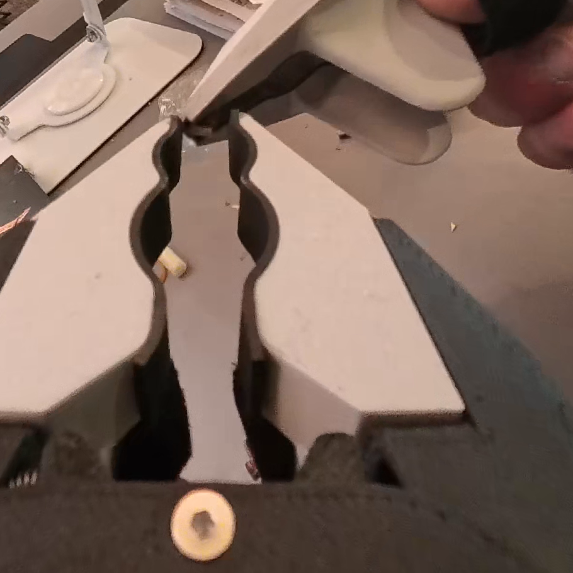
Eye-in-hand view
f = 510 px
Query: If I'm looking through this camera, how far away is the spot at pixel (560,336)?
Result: roughly 242 mm
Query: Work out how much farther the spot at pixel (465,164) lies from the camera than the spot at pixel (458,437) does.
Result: roughly 222 mm
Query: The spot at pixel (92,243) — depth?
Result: roughly 85 mm
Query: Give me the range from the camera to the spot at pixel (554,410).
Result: roughly 74 mm
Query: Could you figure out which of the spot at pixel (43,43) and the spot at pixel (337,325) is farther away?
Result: the spot at pixel (43,43)
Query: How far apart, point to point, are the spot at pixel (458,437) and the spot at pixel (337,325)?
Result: roughly 20 mm
